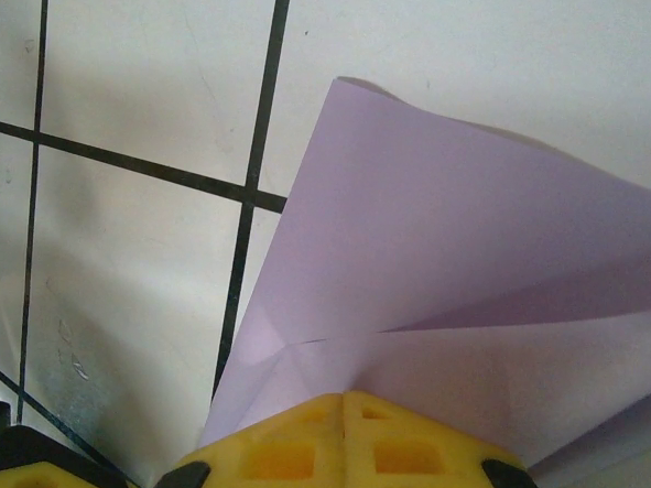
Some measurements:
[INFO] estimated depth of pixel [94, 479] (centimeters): 12.7
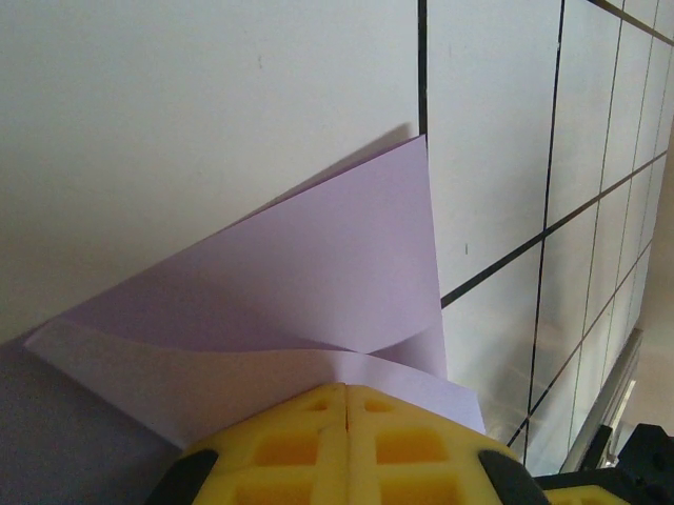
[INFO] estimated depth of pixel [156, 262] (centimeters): 6.1
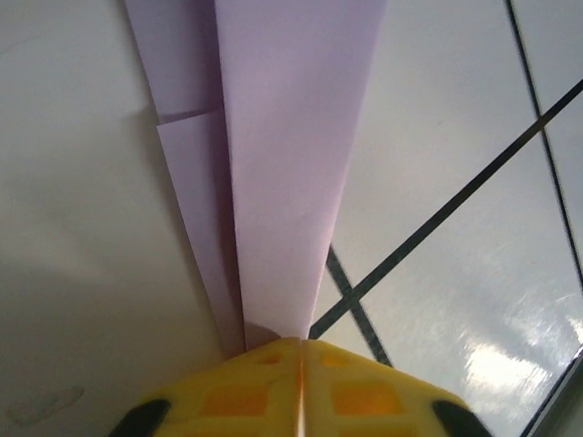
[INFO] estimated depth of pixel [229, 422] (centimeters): 5.9
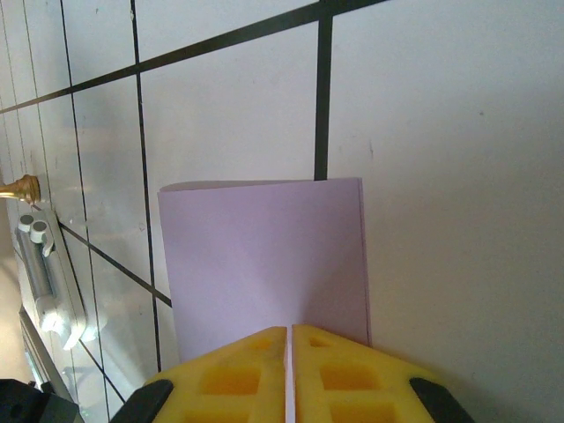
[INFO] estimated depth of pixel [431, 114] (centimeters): 6.3
